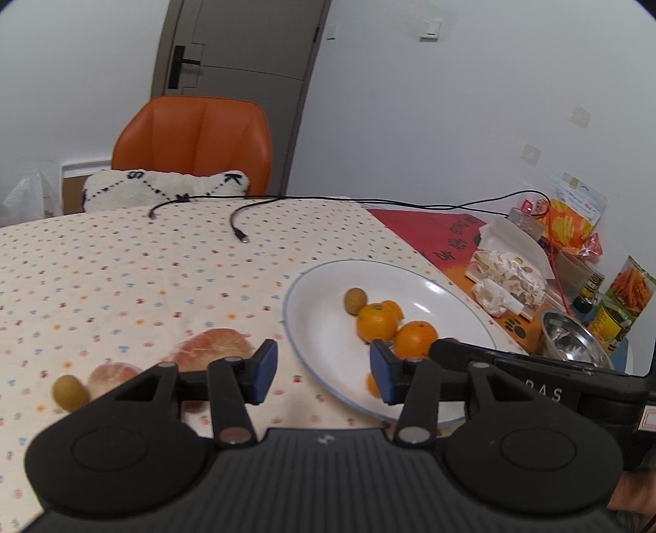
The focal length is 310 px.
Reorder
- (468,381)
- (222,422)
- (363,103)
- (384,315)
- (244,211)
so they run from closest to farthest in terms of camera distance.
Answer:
(222,422) → (468,381) → (384,315) → (244,211) → (363,103)

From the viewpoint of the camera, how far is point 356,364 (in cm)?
25.9

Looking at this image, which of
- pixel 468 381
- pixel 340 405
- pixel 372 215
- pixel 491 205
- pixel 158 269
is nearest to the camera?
pixel 468 381

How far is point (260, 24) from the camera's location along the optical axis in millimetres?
1205

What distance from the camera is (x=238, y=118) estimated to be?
0.771 meters

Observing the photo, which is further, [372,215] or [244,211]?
[372,215]

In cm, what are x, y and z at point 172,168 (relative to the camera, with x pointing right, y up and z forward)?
(-45.2, 31.1, 77.9)

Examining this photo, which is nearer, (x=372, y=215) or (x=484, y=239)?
(x=484, y=239)

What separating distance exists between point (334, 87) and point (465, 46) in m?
0.785

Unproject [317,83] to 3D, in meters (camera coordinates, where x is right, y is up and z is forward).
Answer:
(-0.052, 1.088, 1.502)

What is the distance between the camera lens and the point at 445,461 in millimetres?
50

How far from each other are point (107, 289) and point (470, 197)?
38.46 inches

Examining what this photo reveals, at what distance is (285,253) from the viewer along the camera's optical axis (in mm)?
395

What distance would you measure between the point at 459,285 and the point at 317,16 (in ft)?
5.799

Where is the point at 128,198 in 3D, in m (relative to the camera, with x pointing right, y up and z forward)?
(-0.502, 0.191, 0.639)

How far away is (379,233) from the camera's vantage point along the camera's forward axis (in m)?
0.526

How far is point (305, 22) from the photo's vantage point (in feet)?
4.279

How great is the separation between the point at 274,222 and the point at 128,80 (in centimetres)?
138.5

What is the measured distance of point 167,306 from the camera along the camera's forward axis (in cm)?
26.5

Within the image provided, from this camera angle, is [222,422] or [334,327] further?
[334,327]

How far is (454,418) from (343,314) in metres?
0.155

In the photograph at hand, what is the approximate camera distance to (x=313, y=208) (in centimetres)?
55.4

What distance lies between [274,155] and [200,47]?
814 mm
